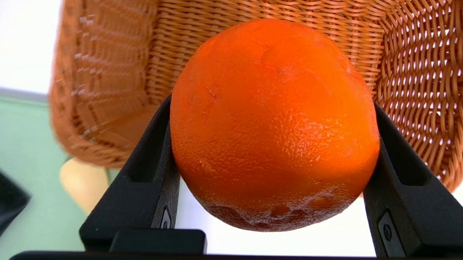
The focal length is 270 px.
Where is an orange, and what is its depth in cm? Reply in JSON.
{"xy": [276, 137], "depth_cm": 7.1}
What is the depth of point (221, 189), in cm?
7.7
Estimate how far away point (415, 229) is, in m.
0.065
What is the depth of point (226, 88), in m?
0.077
